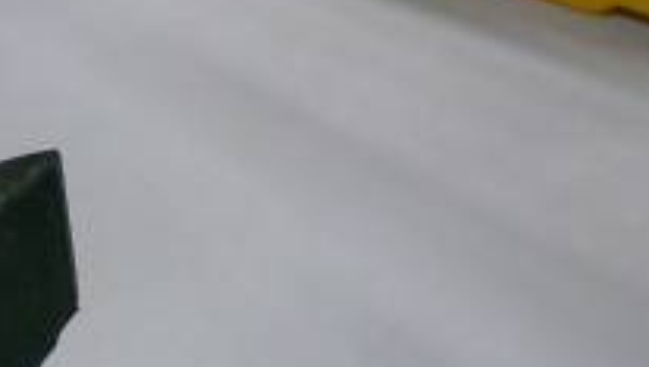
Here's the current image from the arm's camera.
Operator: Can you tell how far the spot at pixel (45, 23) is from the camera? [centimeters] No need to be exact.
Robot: Roughly 32 centimeters
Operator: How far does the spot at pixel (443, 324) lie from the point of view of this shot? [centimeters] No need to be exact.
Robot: Roughly 19 centimeters
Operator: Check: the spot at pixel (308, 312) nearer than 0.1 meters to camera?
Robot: Nope
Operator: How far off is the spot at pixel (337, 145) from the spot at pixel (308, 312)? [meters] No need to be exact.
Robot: Roughly 0.07 meters
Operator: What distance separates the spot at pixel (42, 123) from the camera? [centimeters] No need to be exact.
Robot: Roughly 27 centimeters
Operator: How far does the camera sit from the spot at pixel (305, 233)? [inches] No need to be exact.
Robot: Roughly 9 inches
